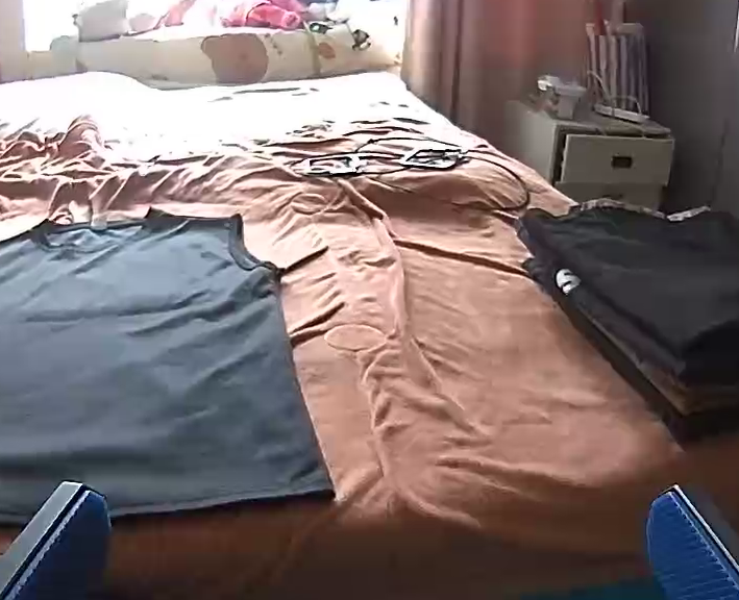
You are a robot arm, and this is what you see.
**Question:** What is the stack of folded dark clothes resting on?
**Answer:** on the bed

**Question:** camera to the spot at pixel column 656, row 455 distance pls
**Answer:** ~48 cm

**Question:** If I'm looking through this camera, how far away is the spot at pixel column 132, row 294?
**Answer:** ~69 cm

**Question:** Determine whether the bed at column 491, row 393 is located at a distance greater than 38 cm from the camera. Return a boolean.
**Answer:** True

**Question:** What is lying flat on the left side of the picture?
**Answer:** It is a dark sleeveless shirt.

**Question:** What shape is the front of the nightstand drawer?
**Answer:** The drawer front is rectangular.

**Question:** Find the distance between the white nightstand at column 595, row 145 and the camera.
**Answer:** ~169 cm

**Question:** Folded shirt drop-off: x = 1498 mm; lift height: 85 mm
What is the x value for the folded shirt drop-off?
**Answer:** 1498 mm

